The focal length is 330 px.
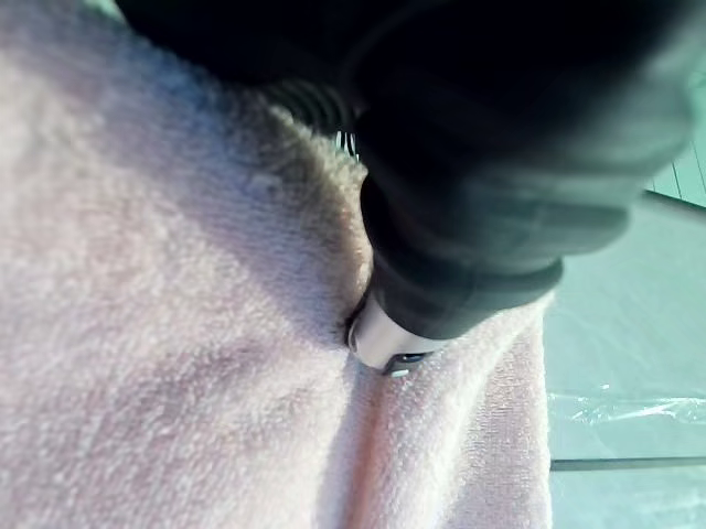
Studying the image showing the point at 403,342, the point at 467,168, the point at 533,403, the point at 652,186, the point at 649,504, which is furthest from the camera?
the point at 652,186

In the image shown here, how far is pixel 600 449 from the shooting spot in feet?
0.567

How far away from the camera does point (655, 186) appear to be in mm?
235

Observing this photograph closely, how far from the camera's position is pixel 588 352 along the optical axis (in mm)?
187

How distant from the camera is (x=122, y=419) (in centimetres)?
10.4

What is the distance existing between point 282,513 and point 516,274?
103 millimetres

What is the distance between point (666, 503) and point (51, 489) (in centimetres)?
28.1

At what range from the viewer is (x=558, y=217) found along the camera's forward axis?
6.6 centimetres

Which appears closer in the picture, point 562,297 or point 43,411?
point 43,411

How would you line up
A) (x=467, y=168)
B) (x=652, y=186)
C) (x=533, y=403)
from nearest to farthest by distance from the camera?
(x=467, y=168) → (x=533, y=403) → (x=652, y=186)

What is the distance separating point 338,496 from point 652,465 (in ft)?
0.592

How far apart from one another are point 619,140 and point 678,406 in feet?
0.738

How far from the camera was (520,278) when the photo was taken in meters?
0.078

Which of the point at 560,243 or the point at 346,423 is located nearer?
the point at 560,243

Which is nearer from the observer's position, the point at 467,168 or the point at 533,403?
the point at 467,168

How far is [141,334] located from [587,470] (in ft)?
0.684

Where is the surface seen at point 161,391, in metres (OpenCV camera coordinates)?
(-0.063, 0.036, 0.105)

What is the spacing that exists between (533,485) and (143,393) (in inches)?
5.32

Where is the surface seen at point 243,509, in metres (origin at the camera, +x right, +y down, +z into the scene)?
(-0.038, 0.075, 0.108)

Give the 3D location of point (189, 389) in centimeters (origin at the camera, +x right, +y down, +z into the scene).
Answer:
(-5.4, 3.6, 10.5)

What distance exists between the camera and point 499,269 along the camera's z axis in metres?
0.076

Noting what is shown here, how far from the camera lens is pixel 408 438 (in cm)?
11.4

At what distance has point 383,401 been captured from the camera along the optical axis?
0.363ft
